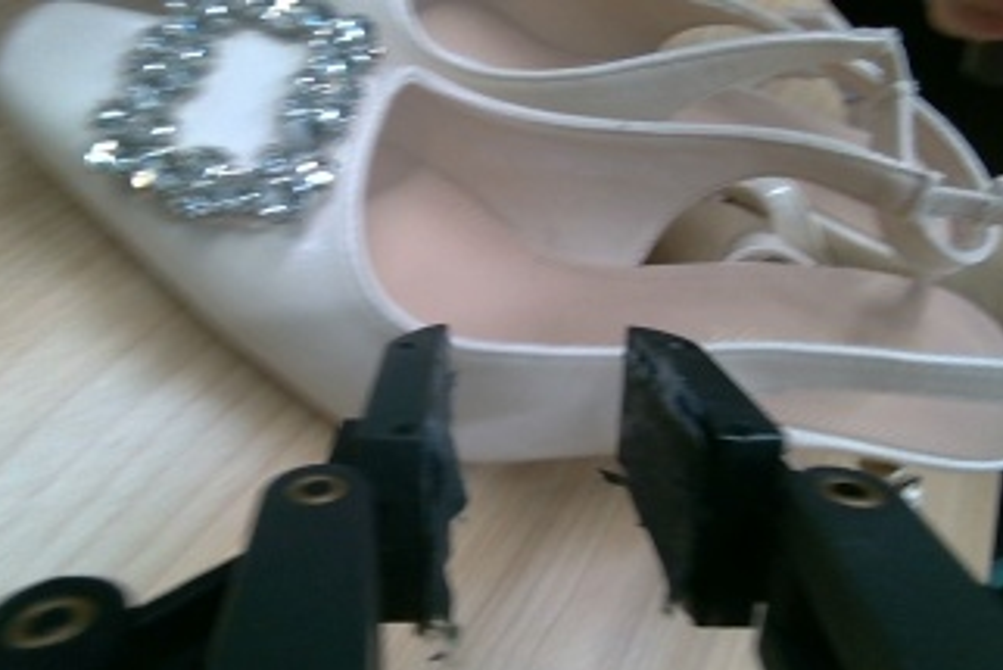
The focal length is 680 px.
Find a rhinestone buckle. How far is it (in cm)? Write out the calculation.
Pixel: (210, 185)
Opposite edges: (126, 62), (333, 140)
Size in the image = sqrt((333 - 126)^2 + (140 - 62)^2) = 221 px
Real size: about 3.9 cm
Depth = focal length * real size / size in the image = 680 * 3.9 / 221 = 12.0 cm
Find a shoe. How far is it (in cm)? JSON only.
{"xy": [490, 188], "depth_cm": 16.6}
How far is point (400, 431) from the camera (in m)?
0.078
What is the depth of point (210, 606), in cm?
6.9
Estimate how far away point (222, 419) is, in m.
0.141
